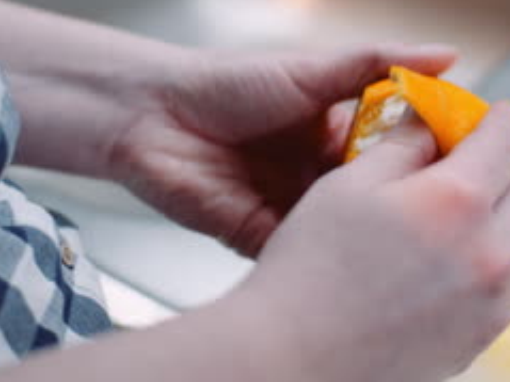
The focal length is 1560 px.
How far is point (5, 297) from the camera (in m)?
0.54
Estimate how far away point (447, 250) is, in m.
0.52
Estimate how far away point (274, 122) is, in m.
0.67
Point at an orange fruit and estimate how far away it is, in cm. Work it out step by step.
Position in the image: (425, 105)
Edges: (355, 116), (487, 105)
Size in pixels = √((487 - 355)² + (116 - 105)²) = 132 px
Physical size ≈ 5.1 cm
Distance from the camera = focal length · physical size / size in pixels = 1560 · 5.1 / 132 = 60.3 cm
